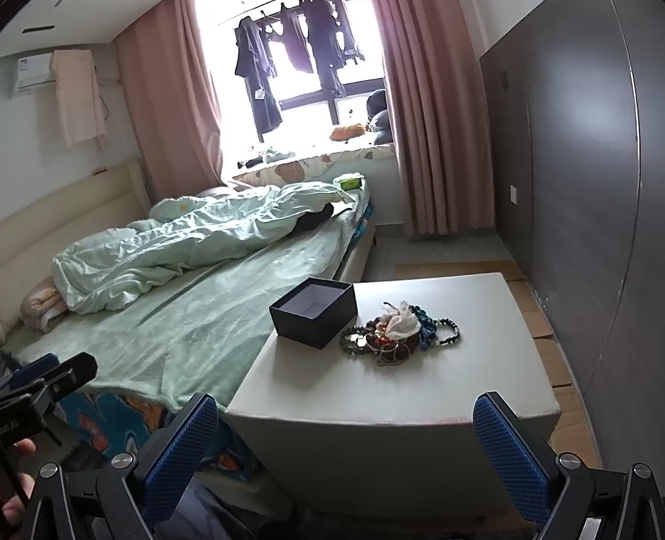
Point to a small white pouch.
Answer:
(397, 336)

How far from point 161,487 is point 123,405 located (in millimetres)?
572

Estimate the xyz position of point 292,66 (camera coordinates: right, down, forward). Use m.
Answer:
(-0.327, -1.642, 2.047)

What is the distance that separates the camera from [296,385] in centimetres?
40.6

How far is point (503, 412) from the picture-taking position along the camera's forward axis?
81 mm

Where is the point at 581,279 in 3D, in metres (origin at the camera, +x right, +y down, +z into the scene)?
(0.753, 0.001, 0.706)

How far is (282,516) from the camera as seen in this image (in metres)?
0.482

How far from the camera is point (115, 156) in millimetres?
2048

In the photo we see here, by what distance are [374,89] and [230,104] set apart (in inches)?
50.24

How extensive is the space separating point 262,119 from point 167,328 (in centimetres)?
212.0

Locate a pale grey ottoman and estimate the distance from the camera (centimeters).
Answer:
[390, 394], 35.5 centimeters

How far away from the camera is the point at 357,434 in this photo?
0.326 m

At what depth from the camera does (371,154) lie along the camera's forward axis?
6.155ft

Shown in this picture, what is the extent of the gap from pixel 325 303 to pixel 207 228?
677 millimetres

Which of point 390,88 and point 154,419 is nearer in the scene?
point 154,419

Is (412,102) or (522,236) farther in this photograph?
(412,102)

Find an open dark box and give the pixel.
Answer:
(314, 313)

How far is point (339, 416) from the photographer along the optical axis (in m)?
0.335

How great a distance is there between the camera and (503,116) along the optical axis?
126.6 centimetres

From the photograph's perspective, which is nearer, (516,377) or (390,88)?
(516,377)
